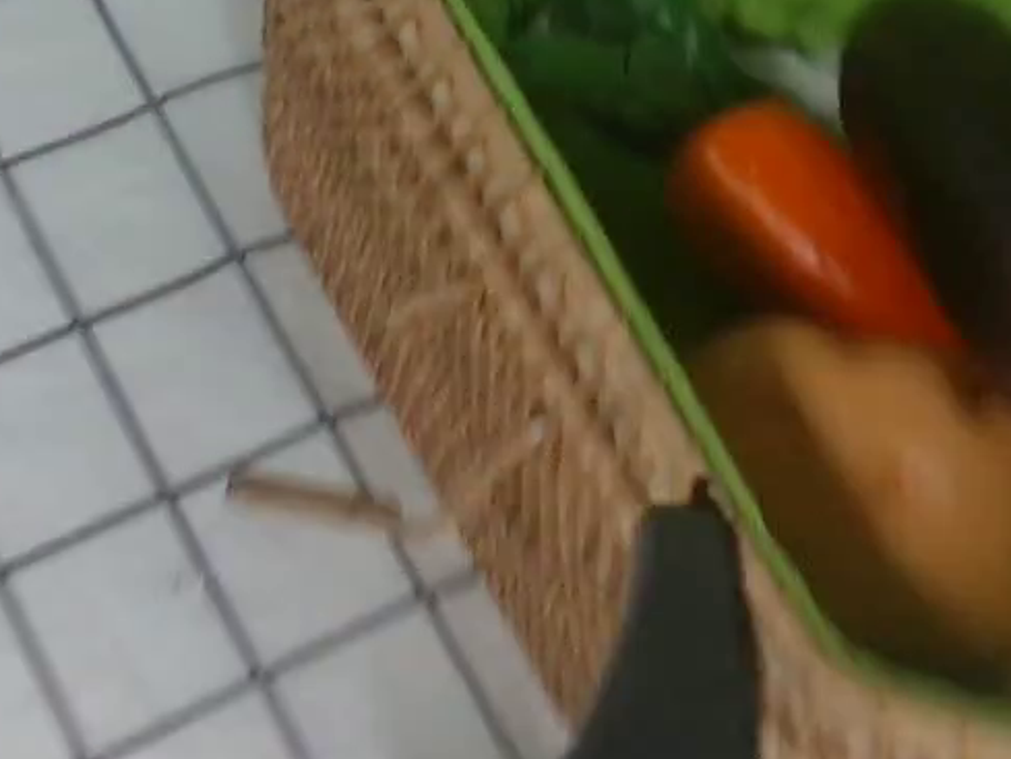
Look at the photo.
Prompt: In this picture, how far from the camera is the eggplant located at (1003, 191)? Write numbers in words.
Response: Sixteen inches

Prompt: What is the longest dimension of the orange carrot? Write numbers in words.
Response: Three inches

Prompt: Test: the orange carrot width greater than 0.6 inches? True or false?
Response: True

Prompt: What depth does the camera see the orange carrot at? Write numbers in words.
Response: Seventeen inches

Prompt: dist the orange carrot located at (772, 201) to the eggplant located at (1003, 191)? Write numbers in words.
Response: Two inches

